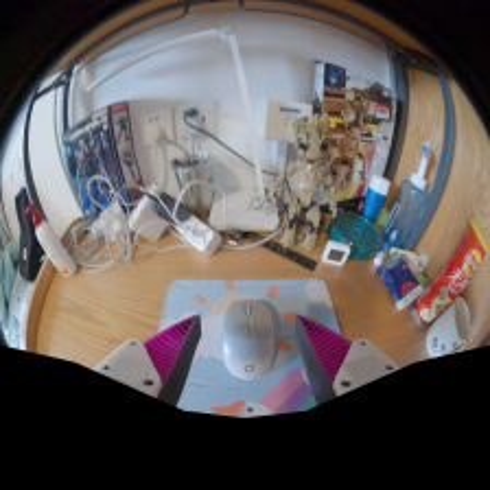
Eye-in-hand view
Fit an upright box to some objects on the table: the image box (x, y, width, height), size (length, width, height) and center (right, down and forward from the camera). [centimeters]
- small white digital clock: [322, 241, 28, 24]; [4.8, 1.4, 4.3]; [16.1, 1.7, 31.5] cm
- white power strip: [177, 217, 44, 39]; [7.8, 3.9, 4.7]; [-8.4, -1.2, 34.3] cm

